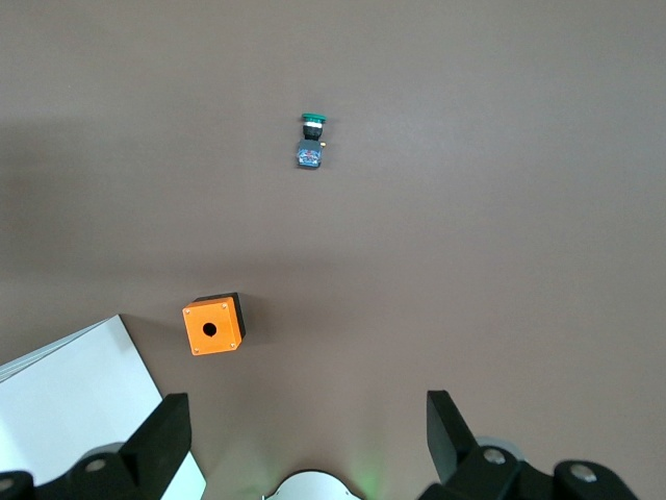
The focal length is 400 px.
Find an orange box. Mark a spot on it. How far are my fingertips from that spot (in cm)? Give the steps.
Where the fingertips would meet: at (308, 398), depth ≈ 16.4 cm
Orange box: at (213, 318), depth ≈ 62.1 cm
Forward = object depth - fingertip depth = 62.1 - 16.4 = 45.7 cm
Right of the fingertips ≈ -17.7 cm
Down from the fingertips ≈ 4.3 cm
Straight-line distance = √(forward² + right² + down²) = √(45.7² + (-17.7)² + 4.3²) = 49.2 cm
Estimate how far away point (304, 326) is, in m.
0.685
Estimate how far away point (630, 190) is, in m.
0.634
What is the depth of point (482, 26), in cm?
59.9
